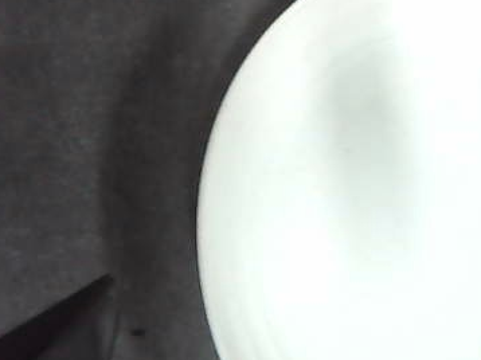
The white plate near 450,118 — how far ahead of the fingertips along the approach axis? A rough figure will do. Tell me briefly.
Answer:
The white plate near 450,118 is 123 mm ahead.
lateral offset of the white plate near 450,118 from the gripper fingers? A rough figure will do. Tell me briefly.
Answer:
That's 52 mm to the right.
